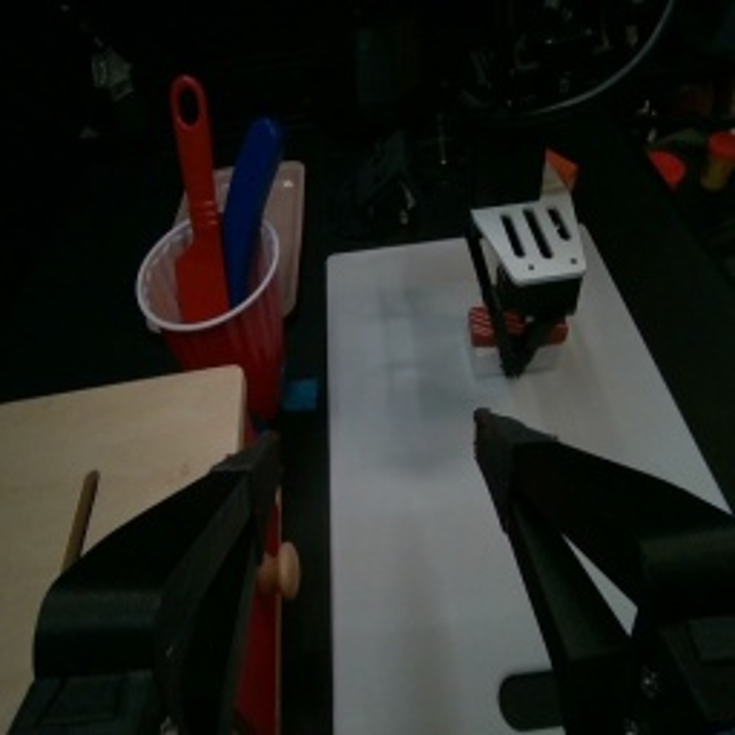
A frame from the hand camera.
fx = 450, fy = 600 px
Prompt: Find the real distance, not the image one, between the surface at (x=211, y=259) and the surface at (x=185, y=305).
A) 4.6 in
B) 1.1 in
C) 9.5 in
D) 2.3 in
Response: B

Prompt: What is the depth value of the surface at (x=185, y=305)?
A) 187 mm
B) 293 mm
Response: B

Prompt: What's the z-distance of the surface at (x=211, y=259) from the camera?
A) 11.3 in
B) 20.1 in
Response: A

